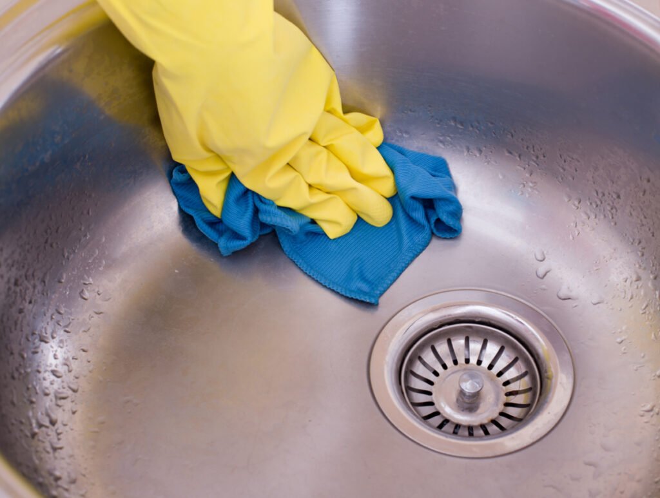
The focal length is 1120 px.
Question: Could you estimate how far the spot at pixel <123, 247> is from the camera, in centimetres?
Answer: 67.0 cm, roughly.

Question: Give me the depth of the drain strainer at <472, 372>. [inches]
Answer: The drain strainer at <472, 372> sits about 24.9 in away.

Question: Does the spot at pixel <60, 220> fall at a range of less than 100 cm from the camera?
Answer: Yep.

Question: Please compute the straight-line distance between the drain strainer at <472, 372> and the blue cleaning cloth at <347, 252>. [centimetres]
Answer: It comes to 10.5 cm.

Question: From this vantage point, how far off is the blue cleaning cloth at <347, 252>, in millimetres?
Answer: The camera is 670 mm from the blue cleaning cloth at <347, 252>.

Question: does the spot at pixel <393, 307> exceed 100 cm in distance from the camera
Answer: Nope.

